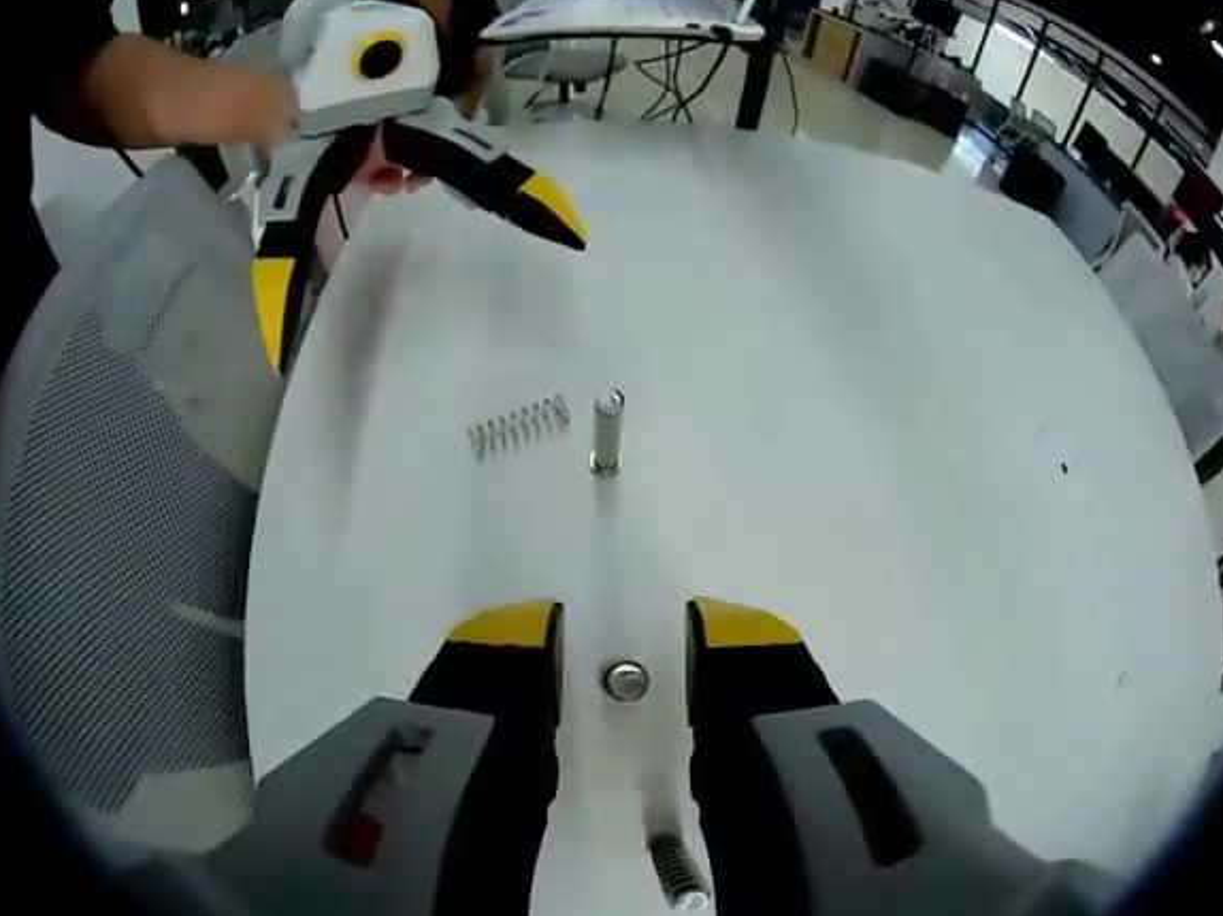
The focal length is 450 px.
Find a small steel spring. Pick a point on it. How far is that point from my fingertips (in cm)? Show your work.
Where the fingertips would meet: at (623, 615), depth ≈ 12.5 cm
Small steel spring: at (527, 424), depth ≈ 23.8 cm
Forward = object depth - fingertip depth = 23.8 - 12.5 = 11.3 cm
Right of the fingertips ≈ -4.8 cm
Down from the fingertips ≈ -5.3 cm
Distance = √(forward² + right² + down²) = √(11.3² + (-4.8)² + (-5.3)²) = 13.4 cm
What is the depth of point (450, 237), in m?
0.326
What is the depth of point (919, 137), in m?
2.760
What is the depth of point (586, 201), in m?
0.358
